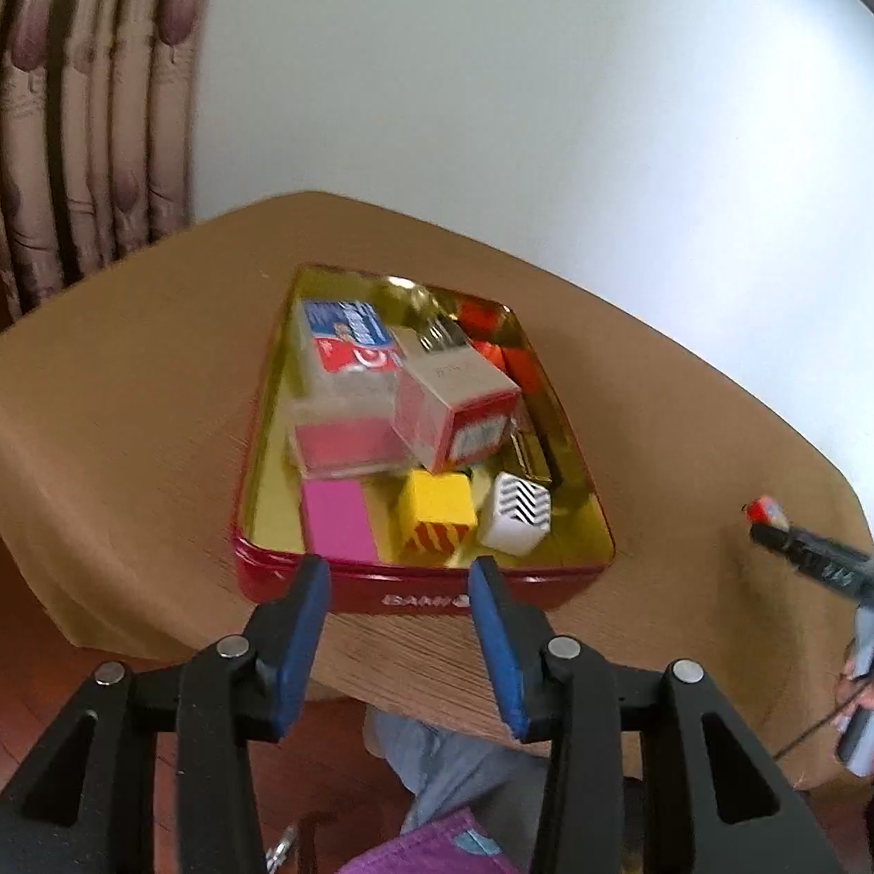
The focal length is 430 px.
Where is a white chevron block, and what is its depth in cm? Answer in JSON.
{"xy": [516, 513], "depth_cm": 21.0}
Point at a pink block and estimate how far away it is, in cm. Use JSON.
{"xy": [336, 520], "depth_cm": 19.2}
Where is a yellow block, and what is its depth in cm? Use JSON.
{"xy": [437, 516], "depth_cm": 19.2}
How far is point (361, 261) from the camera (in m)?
0.43
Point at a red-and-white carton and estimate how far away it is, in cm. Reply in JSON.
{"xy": [454, 405], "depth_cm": 18.7}
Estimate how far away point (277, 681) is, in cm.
6.8
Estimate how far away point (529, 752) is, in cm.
17.2
